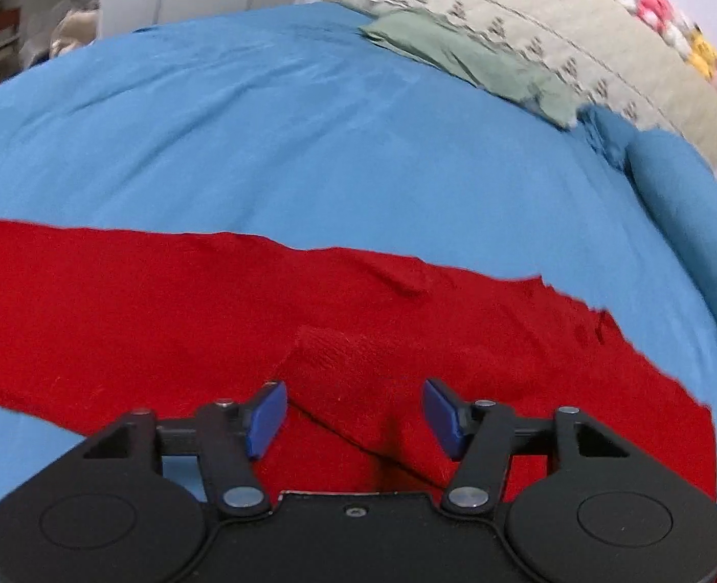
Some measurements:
(1) How far away from the viewer does the surface at (x=198, y=109) sit? No need to be exact.
Solution: 0.35 meters.
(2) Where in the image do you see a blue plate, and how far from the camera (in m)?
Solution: Not in the image.
(3) Camera-wise, the surface at (x=572, y=136) or the surface at (x=333, y=329), which is closer?
Solution: The surface at (x=333, y=329).
